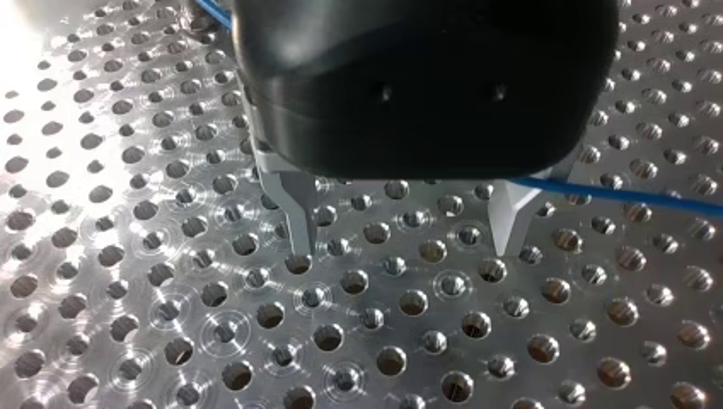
Q1. From this vantage point, how far off is the point at (203, 191)?
A1. 19.0 cm

Q2. Tell me how far into the scene the point at (681, 304) sits, measured from the camera.
A2. 16.0 cm

Q3. Estimate the camera's range to the point at (24, 171).
A3. 19.8 cm

Q4. In this photo, does the point at (169, 225) lie less than 24 cm from the point the shot was taken from?
A4. yes

Q5. the depth at the point at (147, 205)?
A5. 18.9 cm

Q6. Tell me which of the point at (57, 368) and the point at (662, 169) is more distant from the lens.
A6. the point at (662, 169)

Q7. how far the point at (662, 169) from the point at (57, 368)
A7. 21.1 cm

